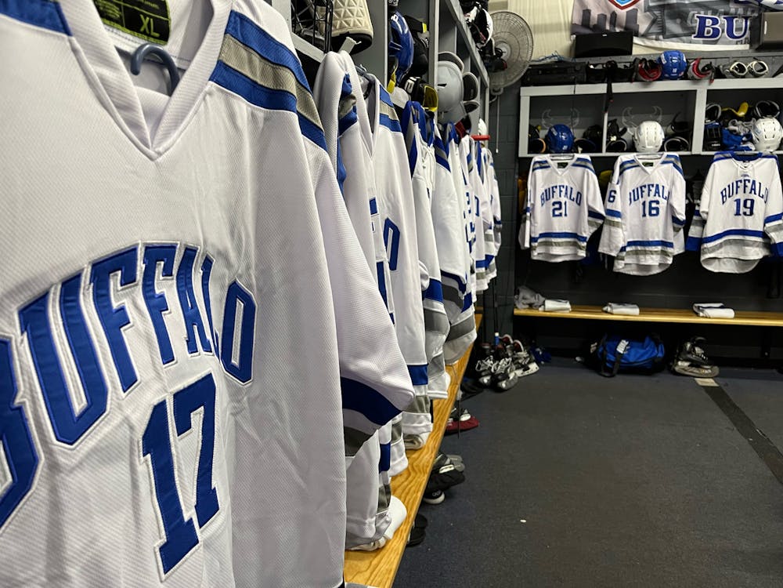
### Let me know the depth of the hockey helmet at pixel (x=449, y=88). Answer in m.
About 2.84 meters

### Could you estimate how much farther point (x=490, y=494) is from the camera than point (x=146, y=477) in m?
About 2.12 meters

### does point (x=92, y=258) exceed 0.46 meters in distance from the camera
Yes

### Would you say point (x=219, y=201) sits under 2 meters away from the camera?
Yes

### I'm wondering how far point (x=146, y=477) is from the hockey helmet at pixel (x=449, y=88). Answer in m.
About 2.04 meters

